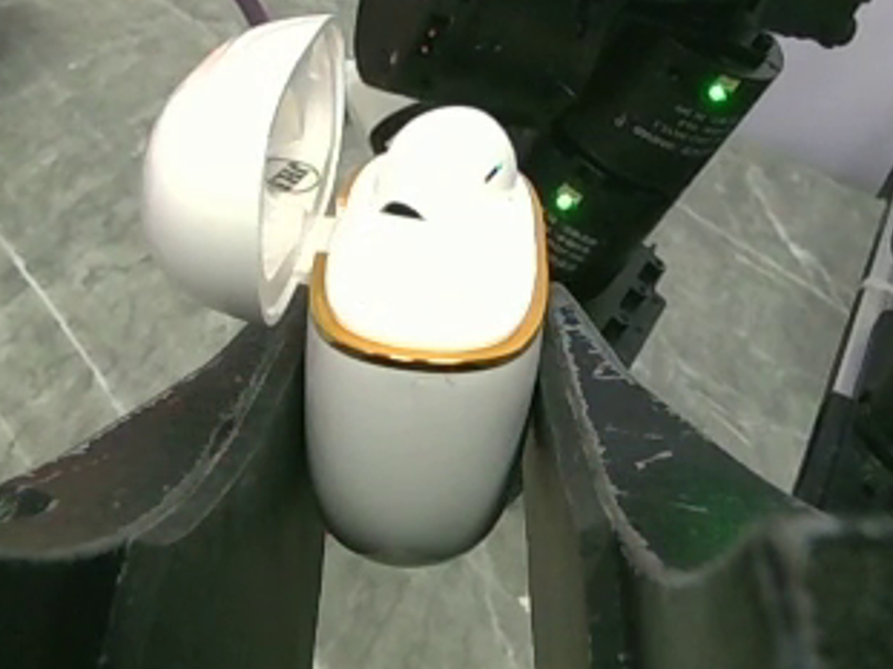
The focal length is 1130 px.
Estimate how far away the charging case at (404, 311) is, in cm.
11.4
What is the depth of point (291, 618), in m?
0.11
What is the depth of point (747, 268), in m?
0.62
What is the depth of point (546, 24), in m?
0.30
